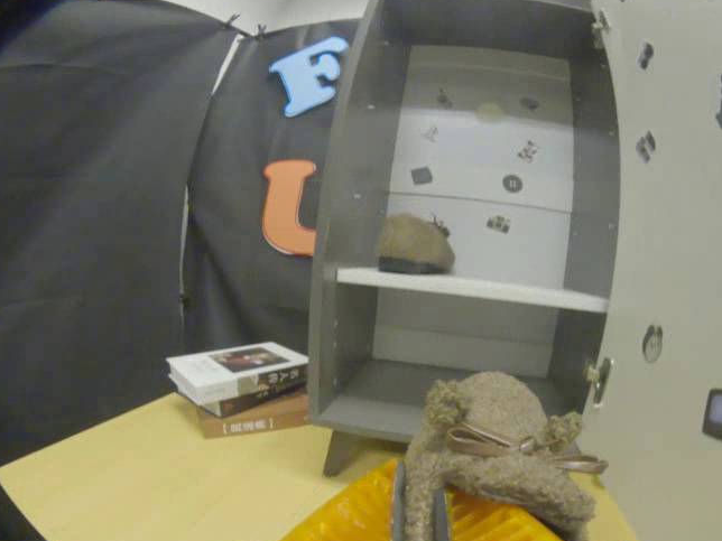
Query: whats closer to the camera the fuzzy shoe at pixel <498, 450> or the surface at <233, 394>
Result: The fuzzy shoe at pixel <498, 450>
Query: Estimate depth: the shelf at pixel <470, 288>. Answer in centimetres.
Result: 40.7 cm
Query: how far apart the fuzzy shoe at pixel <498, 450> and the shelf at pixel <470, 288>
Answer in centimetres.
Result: 31.2 cm
